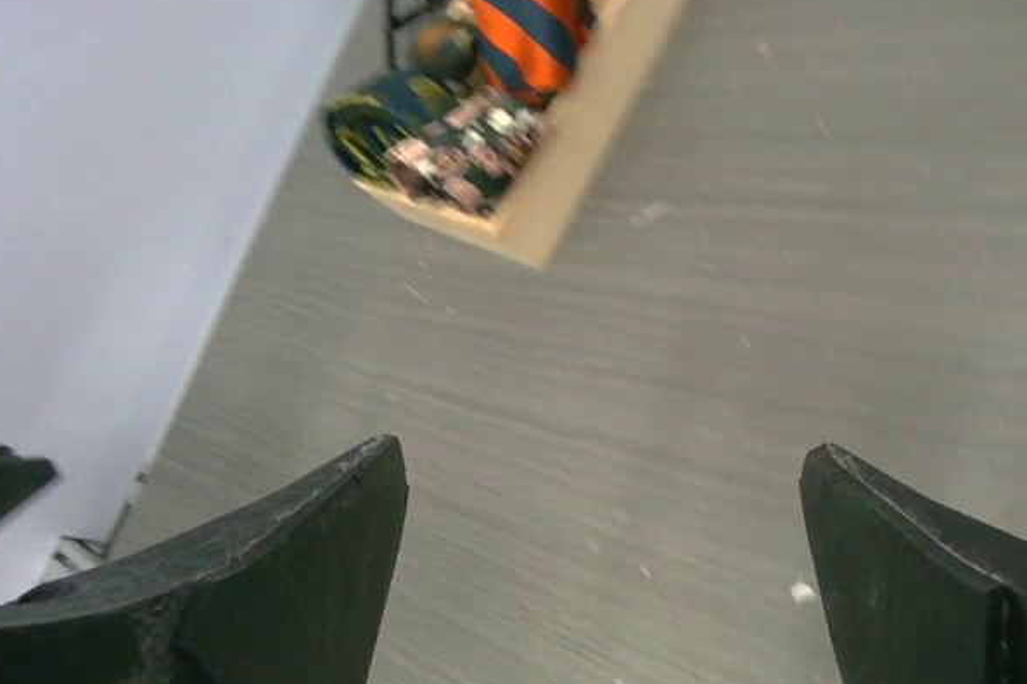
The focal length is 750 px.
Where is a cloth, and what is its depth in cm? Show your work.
Position in the image: (455, 166)
Opposite edges: (427, 200), (502, 91)
Size in pixels = √((502 − 427)² + (200 − 91)²) = 132 px
Physical size ≈ 8.3 cm
Depth = focal length × physical size / size in pixels = 750 × 8.3 / 132 = 47.2 cm
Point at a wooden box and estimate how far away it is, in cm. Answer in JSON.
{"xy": [567, 158], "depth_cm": 47.1}
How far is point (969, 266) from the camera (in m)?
0.354
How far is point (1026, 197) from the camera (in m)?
0.350
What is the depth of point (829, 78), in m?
0.429
